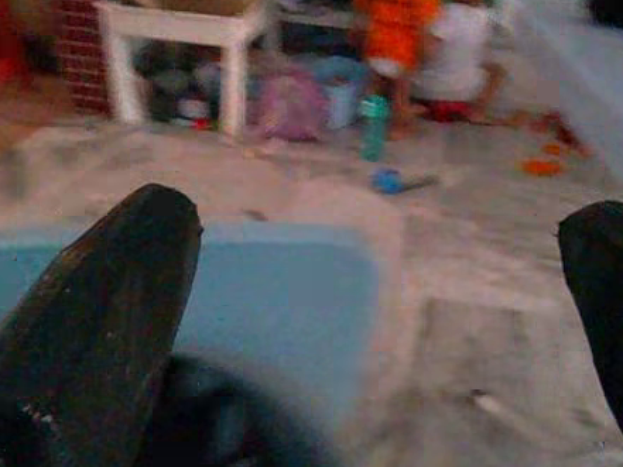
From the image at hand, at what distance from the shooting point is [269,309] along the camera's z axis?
413mm

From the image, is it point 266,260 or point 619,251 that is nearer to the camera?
point 619,251

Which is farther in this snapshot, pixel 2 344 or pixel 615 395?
pixel 615 395

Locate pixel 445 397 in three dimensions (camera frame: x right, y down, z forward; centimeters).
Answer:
(24.6, 29.7, 105.6)

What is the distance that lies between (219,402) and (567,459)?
0.844m

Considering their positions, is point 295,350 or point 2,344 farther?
point 295,350

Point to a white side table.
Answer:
(185, 31)

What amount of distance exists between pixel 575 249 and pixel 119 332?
7.3 centimetres

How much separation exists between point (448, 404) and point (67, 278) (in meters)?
1.056

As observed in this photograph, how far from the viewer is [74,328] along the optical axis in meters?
0.065

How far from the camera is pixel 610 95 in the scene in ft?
1.317

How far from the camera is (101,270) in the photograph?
72mm

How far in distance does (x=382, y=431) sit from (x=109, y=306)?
0.993 meters

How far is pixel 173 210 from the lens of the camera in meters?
0.091

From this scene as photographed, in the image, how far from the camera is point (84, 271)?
0.071m

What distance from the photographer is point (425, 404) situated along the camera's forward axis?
3.414 ft

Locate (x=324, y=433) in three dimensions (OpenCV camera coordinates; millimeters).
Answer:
(7, 106, 313)

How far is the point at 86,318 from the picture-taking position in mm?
67
